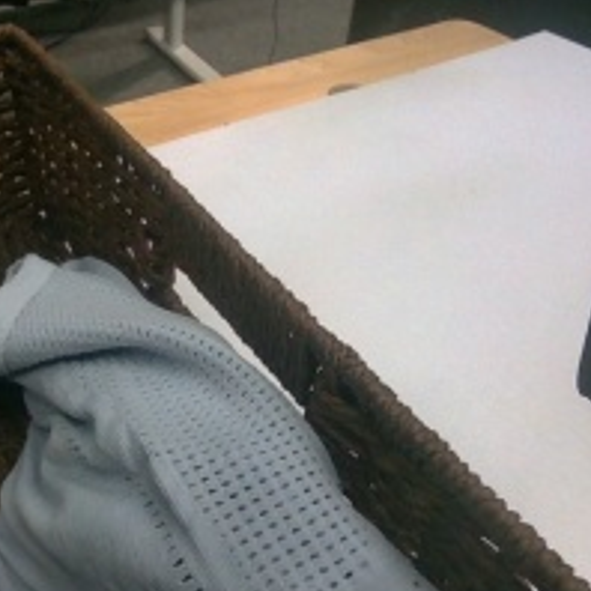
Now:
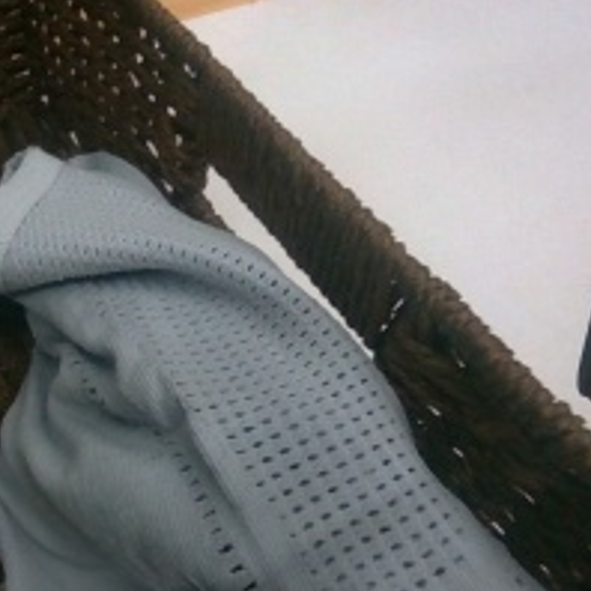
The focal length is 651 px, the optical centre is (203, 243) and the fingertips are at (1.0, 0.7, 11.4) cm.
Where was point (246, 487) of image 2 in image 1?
[195, 513]
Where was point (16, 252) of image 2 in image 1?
[15, 337]
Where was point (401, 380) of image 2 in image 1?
[324, 429]
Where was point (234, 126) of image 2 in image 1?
[189, 232]
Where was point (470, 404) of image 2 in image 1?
[373, 443]
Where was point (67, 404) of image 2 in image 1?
[56, 463]
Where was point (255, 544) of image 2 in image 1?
[201, 557]
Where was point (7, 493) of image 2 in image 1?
[4, 545]
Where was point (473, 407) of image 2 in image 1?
[375, 445]
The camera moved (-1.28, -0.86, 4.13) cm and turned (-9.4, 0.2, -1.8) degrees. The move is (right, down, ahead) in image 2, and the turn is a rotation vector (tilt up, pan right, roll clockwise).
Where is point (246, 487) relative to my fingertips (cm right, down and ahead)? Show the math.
In image 1: (195, 513)
Lens distortion: small
Without the rotation = (195, 513) rotated by (9.4, -0.2, 1.8) degrees = (187, 394)
Disparity in y = 394 - 487 = -93 px
Pixels from centre = 394 - 243 = 151 px
Depth = (focal length * move down - pixels from centre * move ahead) / disparity = (651 * (-0.86) - 151 * 4.13) / (-93) = (-559.86 - 623.63) / (-93) = -1183.49 / (-93) = 12.7 cm
Right of the camera = (x - centre x) * depth / focal length = (246 - 203) * 12.7 / 651 = 0.8 cm
Down from the camera = (y - centre y) * depth / focal length = (487 - 243) * 12.7 / 651 = 4.8 cm
Offset = (right, down, depth) - fingertips = (0.8, 4.8, 12.7) - (1.0, 0.7, 11.4) = (-0.2, 4.1, 1.3) cm
Between the fingers? no
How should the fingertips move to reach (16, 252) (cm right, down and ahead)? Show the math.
In image 1: (15, 337)
Lens distortion: small
Without the rotation = (15, 337) rotated by (9.4, -0.2, 1.8) degrees = (13, 224)
Disparity in y = 224 - 252 = -28 px
Pixels from centre = 224 - 243 = -19 px
Depth = (focal length * move down - pixels from centre * move ahead) / disparity = (651 * (-0.86) - (-19) * 4.13) / (-28) = (-559.86 - (-78.47)) / (-28) = -481.39 / (-28) = 17.2 cm
Right of the camera = (x - centre x) * depth / focal length = (16 - 203) * 17.2 / 651 = -4.9 cm
Down from the camera = (y - centre y) * depth / focal length = (252 - 243) * 17.2 / 651 = 0.2 cm
Offset = (right, down, depth) - fingertips = (-4.9, 0.2, 17.2) - (1.0, 0.7, 11.4) = (-5.9, -0.5, 5.8) cm
Between the fingers? no
